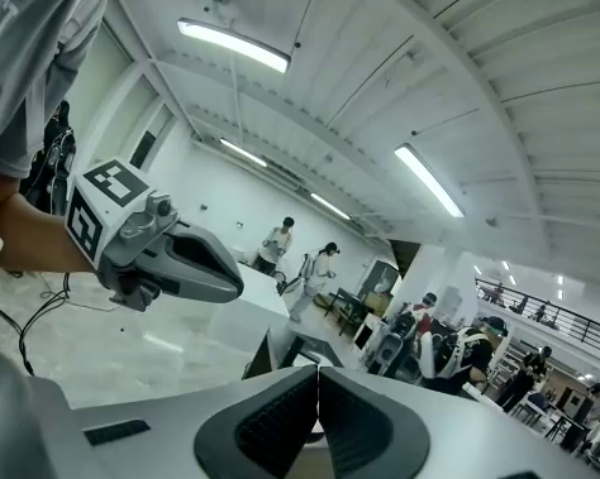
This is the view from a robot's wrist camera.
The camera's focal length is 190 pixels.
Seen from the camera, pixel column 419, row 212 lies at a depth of 2.722 m.
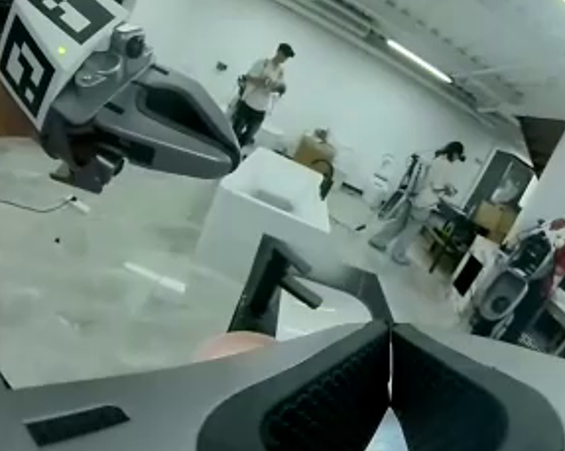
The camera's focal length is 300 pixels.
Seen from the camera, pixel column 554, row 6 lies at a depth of 1.204 m.
